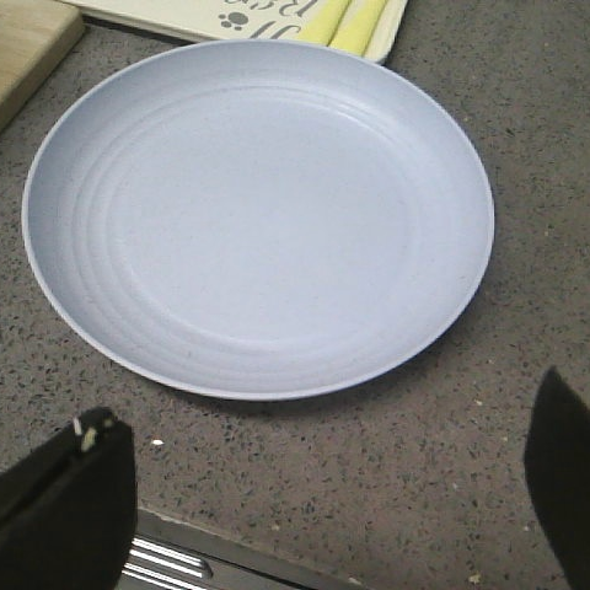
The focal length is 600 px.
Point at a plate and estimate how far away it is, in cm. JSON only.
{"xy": [257, 221], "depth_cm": 31.9}
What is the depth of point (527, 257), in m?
0.322
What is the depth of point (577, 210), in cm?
34.2
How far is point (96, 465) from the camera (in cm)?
10.0
